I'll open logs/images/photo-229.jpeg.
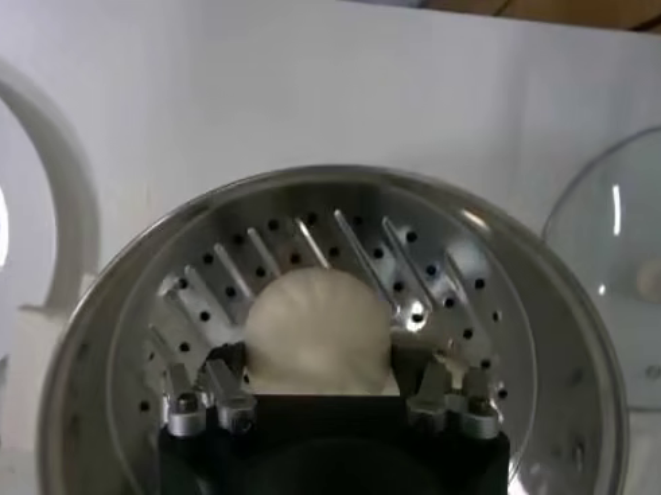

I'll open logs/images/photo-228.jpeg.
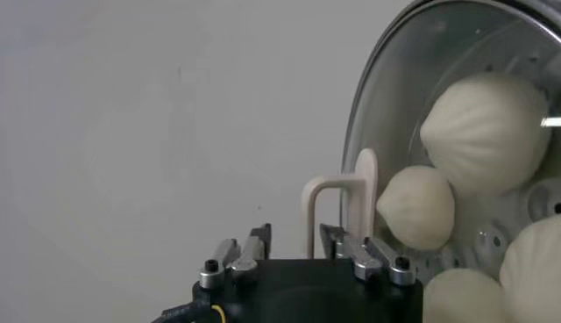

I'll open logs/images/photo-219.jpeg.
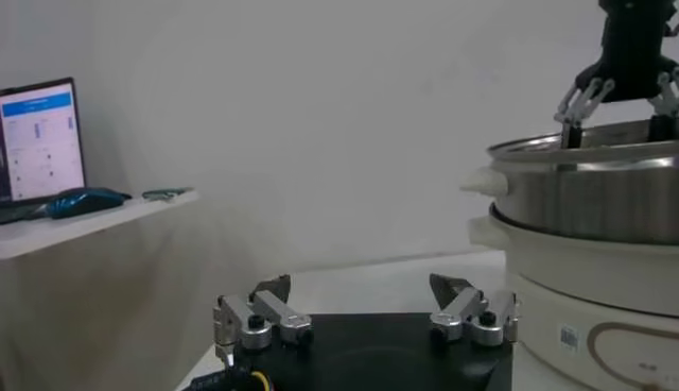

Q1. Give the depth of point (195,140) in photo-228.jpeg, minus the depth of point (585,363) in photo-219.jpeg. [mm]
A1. 180

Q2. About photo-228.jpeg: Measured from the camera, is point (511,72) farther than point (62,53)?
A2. No

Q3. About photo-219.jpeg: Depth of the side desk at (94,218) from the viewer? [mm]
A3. 461

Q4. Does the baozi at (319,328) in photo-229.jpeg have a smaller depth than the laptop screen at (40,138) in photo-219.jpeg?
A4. Yes

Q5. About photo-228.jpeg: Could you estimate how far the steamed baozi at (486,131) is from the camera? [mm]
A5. 160

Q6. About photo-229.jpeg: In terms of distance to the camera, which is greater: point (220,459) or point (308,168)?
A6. point (308,168)

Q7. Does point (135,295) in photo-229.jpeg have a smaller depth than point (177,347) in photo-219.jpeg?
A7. Yes

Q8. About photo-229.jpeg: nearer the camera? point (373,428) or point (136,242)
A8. point (373,428)

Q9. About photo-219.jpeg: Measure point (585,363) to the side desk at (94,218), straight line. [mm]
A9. 577

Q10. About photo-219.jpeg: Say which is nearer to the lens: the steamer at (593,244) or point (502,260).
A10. steamer at (593,244)

